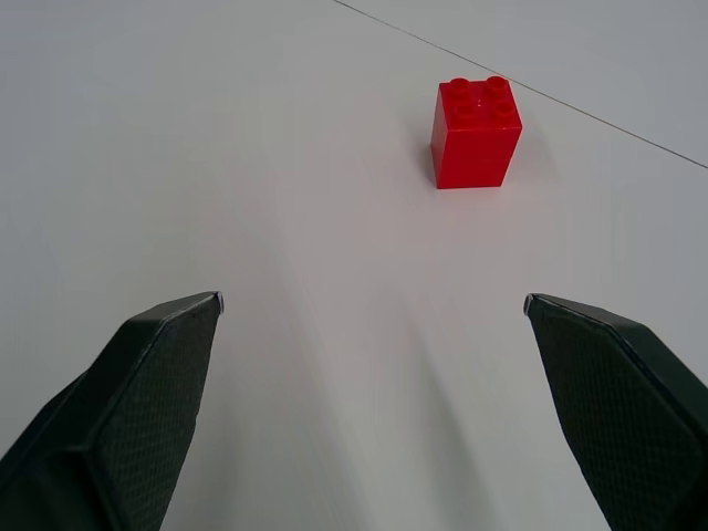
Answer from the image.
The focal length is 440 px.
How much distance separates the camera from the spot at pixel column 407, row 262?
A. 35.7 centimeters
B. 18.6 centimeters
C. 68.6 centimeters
B
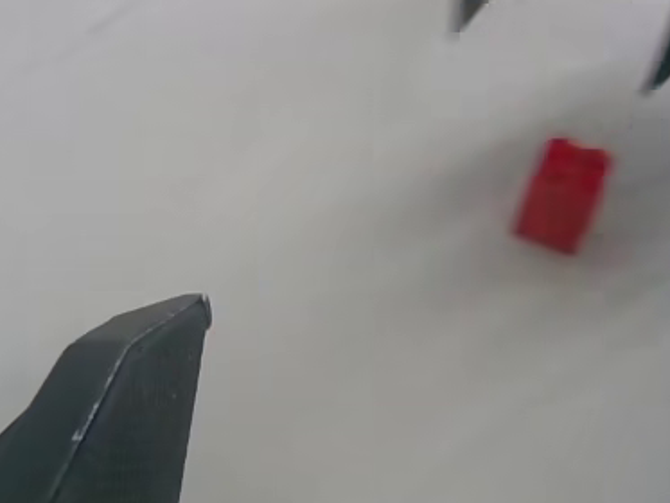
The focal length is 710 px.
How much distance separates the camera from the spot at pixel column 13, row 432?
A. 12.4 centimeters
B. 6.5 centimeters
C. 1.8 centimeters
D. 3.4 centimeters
B
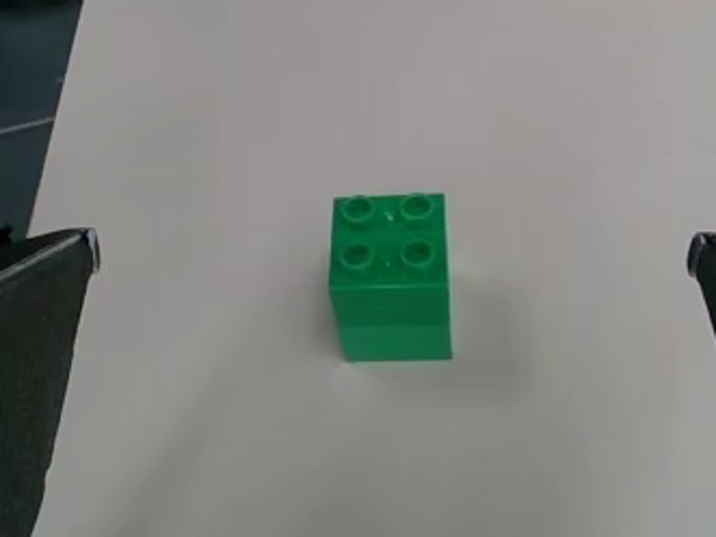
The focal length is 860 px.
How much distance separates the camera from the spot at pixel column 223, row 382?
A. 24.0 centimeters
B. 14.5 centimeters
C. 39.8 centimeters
A
